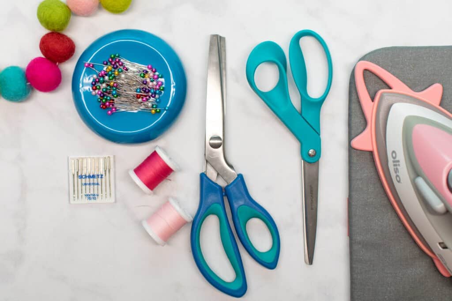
the sewing machine needle pack seen at [91, 180] to the scissors blade seen at [217, 110] dist (cm): 13
the scissors blade seen at [217, 110] or the teal fabric scissors seen at [230, 191] larger: teal fabric scissors
grip width for the blue magnetic pin dish seen at [151, 94] (cm): 10
the pink thread spool seen at [166, 221] estimated length (cm): 4
